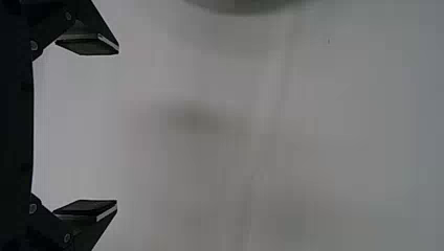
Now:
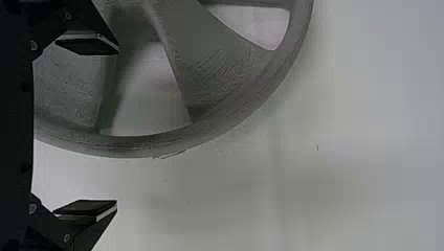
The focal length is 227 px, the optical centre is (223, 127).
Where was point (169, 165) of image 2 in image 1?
[205, 14]
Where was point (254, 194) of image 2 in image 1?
[267, 59]
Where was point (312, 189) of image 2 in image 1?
[314, 73]
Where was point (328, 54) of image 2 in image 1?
out of view
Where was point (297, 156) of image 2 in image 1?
[311, 42]
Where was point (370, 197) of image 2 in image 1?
[360, 96]
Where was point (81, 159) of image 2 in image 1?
out of view
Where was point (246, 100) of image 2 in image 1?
out of view
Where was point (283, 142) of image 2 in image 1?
[302, 28]
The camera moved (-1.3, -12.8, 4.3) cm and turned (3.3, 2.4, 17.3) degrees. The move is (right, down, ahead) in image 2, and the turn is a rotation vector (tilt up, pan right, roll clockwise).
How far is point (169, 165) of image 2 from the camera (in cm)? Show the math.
Same point in image 1: (205, 14)
Lens distortion: small
With the camera's turn undone = (205, 14) rotated by (-3.3, -2.4, -17.3) degrees = (166, 41)
Parallax in y = 41 − 165 = -124 px
Pixels from centre = 41 − 127 = -86 px
Depth = (focal length × move down − pixels from centre × move ahead) ÷ parallax = (227 × (-12.8) − (-86) × 4.3) ÷ (-124) = (-2905.6 − (-369.8)) ÷ (-124) = -2535.8 ÷ (-124) = 20.5 cm
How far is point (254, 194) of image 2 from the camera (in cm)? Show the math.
Same point in image 1: (267, 59)
Lens distortion: small
With the camera's turn undone = (267, 59) rotated by (-3.3, -2.4, -17.3) degrees = (237, 65)
Parallax in y = 65 − 194 = -129 px
Pixels from centre = 65 − 127 = -62 px
Depth = (focal length × move down − pixels from centre × move ahead) ÷ parallax = (227 × (-12.8) − (-62) × 4.3) ÷ (-129) = (-2905.6 − (-266.6)) ÷ (-129) = -2639 ÷ (-129) = 20.5 cm
